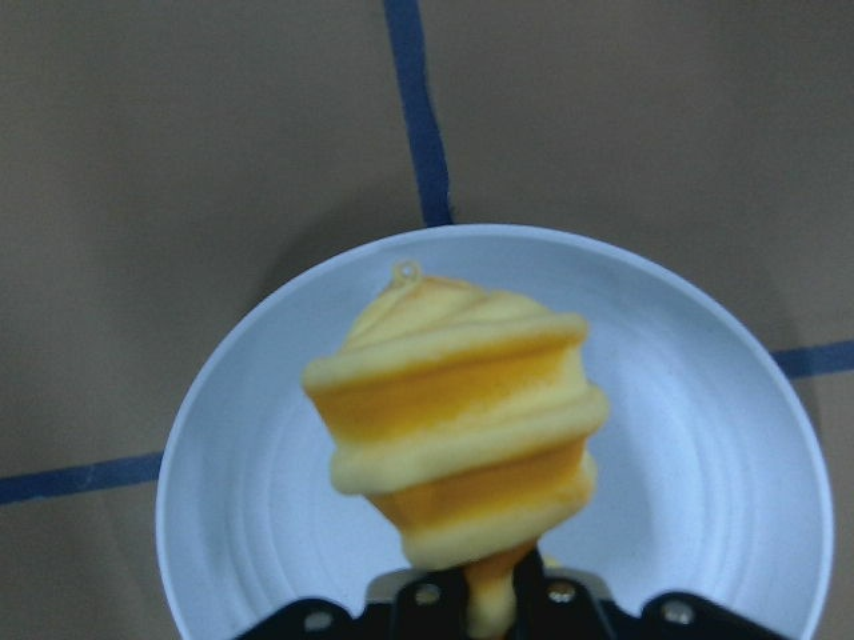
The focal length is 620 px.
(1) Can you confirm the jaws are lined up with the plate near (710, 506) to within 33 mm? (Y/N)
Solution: N
